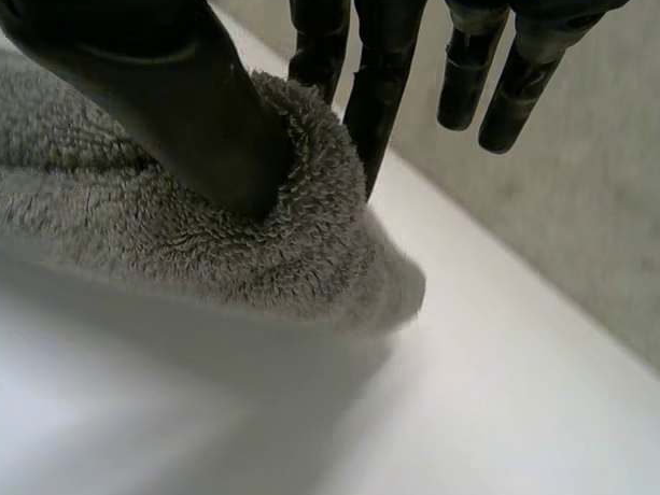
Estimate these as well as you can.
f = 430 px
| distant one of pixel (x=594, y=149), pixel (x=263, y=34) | pixel (x=263, y=34) |
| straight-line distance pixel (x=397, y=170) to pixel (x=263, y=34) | 17.7 inches |
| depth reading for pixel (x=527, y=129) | 24.2 inches |
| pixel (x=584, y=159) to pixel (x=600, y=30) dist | 6.6 inches |
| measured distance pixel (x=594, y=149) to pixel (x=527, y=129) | 3.7 inches |
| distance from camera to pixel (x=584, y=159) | 22.8 inches |
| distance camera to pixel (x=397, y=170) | 26.5 inches |
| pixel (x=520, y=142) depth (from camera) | 24.5 inches |
